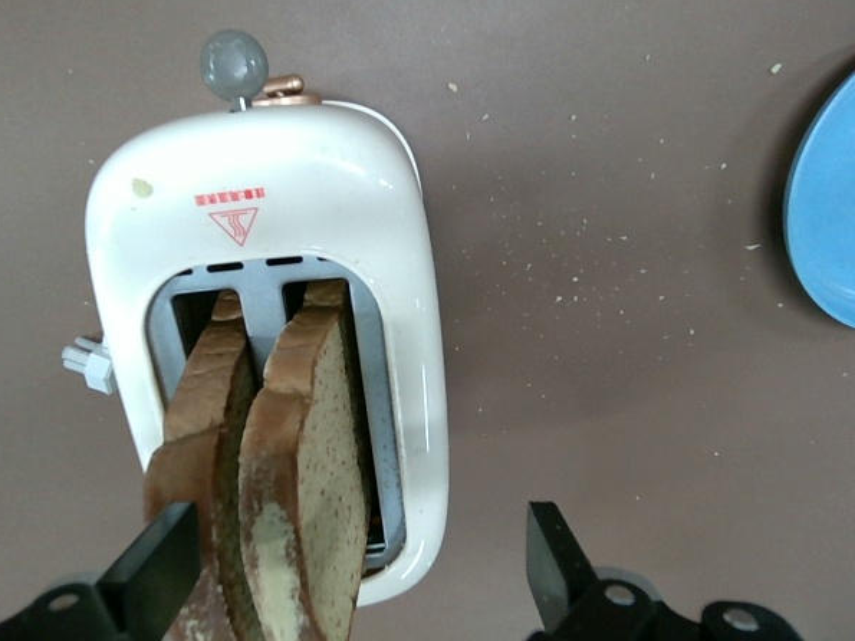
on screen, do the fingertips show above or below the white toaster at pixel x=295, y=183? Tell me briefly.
The fingertips appear below the white toaster at pixel x=295, y=183 in the image.

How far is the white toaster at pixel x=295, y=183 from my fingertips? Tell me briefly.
10.9 cm.

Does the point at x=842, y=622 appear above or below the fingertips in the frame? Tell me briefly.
In the frame, the point at x=842, y=622 is below the fingertips.

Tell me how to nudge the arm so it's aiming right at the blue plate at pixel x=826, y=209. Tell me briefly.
Jog 28.5 cm to the right and 10.5 cm up.

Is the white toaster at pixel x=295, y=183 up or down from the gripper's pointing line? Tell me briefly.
It's up.

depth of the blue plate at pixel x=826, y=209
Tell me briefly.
It's about 35.5 cm away.

